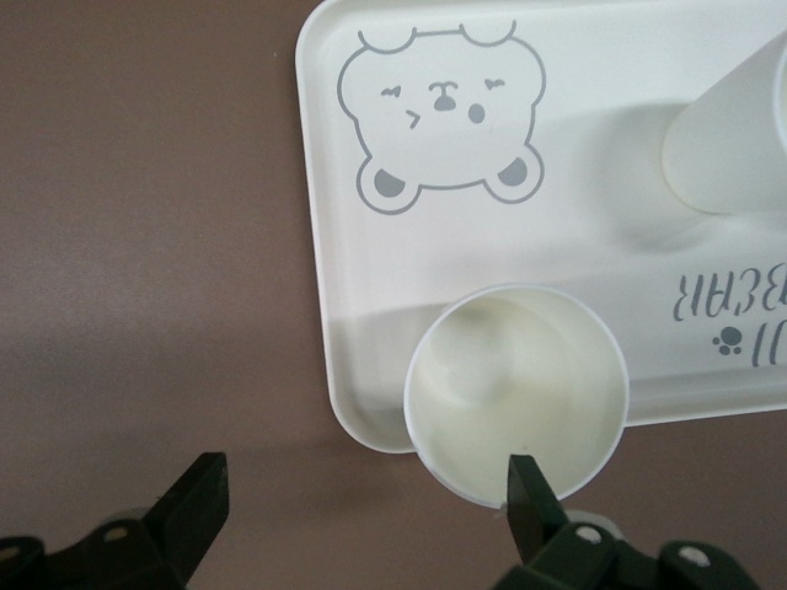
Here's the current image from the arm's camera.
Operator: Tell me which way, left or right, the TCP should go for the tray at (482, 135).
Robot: Right!
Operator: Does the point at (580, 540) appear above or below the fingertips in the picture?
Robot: In the picture, the point at (580, 540) is below the fingertips.
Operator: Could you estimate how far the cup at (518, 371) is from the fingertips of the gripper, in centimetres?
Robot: Looks like 10.7 cm.
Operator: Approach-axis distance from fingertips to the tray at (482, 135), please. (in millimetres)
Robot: Around 85 mm to go.
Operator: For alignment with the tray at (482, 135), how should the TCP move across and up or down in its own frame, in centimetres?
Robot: Go 5.3 cm to the right and 13.7 cm up.
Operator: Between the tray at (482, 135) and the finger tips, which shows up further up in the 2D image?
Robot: The tray at (482, 135) is further up in the 2D image.
